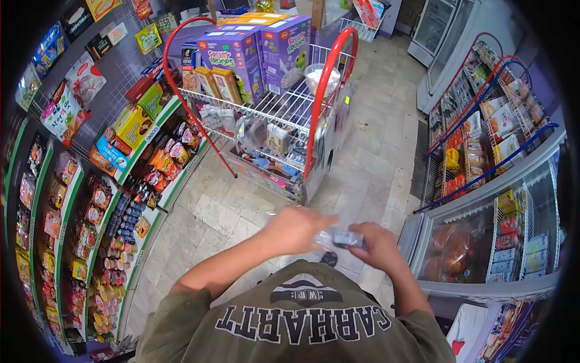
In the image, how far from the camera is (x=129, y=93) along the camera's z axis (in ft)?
2.728

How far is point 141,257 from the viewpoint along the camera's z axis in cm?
114.5

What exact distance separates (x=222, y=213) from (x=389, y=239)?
129.8 centimetres

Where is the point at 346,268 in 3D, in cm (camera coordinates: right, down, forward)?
(41.4, 59.2, 118.7)

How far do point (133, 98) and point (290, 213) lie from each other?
4.325ft

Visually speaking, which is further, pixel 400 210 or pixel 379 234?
pixel 400 210

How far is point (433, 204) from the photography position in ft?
4.195

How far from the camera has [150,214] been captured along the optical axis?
1.249 m

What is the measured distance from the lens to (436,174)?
141.8 centimetres

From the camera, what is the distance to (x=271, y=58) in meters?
0.461

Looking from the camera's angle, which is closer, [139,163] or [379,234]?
[379,234]

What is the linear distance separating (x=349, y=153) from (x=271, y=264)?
1132 mm

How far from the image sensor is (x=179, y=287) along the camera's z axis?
0.264m

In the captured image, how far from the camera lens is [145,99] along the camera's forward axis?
0.882 meters

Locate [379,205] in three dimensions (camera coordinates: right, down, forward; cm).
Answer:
(73.7, 16.6, 137.6)

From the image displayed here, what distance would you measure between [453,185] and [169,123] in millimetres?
2234

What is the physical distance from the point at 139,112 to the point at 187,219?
37.05 inches

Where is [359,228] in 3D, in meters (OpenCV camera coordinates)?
(0.145, 0.087, 0.356)

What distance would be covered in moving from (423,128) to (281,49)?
6.788 feet

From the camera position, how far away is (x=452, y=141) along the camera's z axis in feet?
3.431
